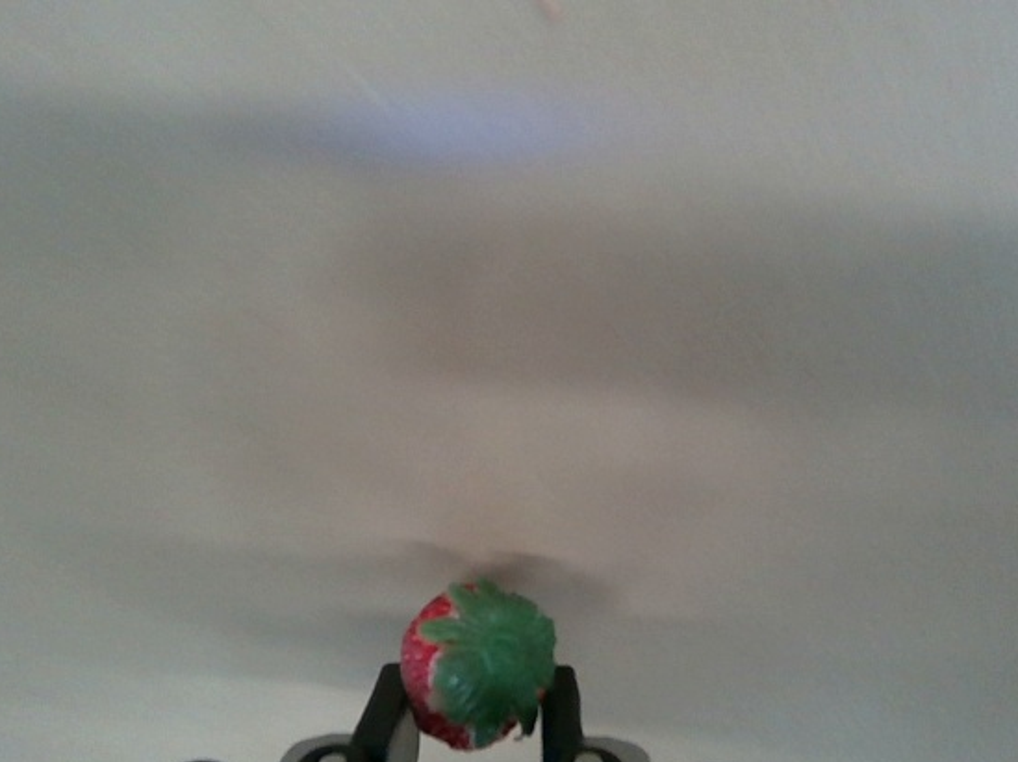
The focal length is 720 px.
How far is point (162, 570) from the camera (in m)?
0.165
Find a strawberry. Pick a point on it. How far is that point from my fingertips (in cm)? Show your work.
Where the fingertips would meet: pixel (482, 709), depth ≈ 16.4 cm
Strawberry: pixel (477, 649), depth ≈ 13.9 cm
Ahead = object depth − fingertip depth = 13.9 − 16.4 = -2.5 cm
Right of the fingertips ≈ 0.1 cm
Down from the fingertips ≈ -2.1 cm
Straight-line distance = √(ahead² + right² + down²) = √((-2.5)² + 0.1² + (-2.1)²) = 3.3 cm
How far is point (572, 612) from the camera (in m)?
0.167
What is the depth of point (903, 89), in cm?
11.9
